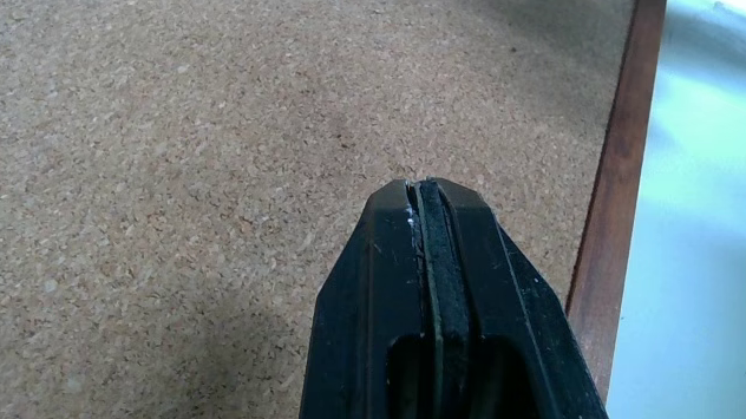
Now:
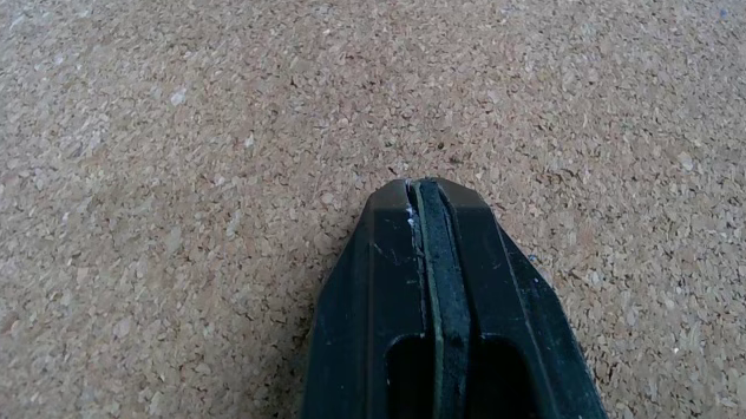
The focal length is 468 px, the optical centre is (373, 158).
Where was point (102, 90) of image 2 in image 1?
[133, 52]
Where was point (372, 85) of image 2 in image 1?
[307, 92]
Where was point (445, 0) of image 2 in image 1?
[368, 55]
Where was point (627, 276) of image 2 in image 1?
hidden
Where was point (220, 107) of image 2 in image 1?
[208, 81]
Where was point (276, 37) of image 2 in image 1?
[255, 49]
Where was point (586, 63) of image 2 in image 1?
[443, 112]
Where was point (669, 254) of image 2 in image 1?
hidden
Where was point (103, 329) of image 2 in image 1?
[105, 185]
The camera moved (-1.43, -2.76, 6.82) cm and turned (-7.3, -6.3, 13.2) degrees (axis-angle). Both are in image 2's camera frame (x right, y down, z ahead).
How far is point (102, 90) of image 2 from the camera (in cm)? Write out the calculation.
In image 1: (133, 52)
Lens distortion: small
Corrected for the turn = (133, 52) rotated by (7.3, 6.3, -13.2) degrees = (165, 46)
Disparity in x = 165 - 102 = 63 px
Pixels from centre = 165 - 373 = -208 px
Depth = (focal length * move right - pixels from centre * move ahead) / disparity = (468 * (-1.43) - (-208) * 6.82) / 63 = (-669.24 - (-1418.56)) / 63 = 749.32 / 63 = 11.9 cm
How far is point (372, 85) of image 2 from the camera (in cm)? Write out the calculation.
In image 1: (307, 92)
Lens distortion: small
Corrected for the turn = (307, 92) rotated by (7.3, 6.3, -13.2) degrees = (337, 43)
Disparity in y = 43 - 85 = -42 px
Pixels from centre = 43 - 158 = -115 px
Depth = (focal length * move down - pixels from centre * move ahead) / disparity = (468 * (-2.76) - (-115) * 6.82) / (-42) = (-1291.68 - (-784.3)) / (-42) = -507.38 / (-42) = 12.1 cm
